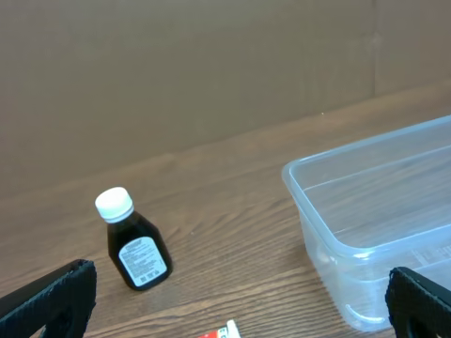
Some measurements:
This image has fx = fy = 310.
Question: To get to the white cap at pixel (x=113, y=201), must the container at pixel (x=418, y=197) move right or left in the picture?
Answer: left

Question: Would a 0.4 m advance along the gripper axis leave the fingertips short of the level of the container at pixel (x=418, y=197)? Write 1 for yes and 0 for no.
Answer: 0

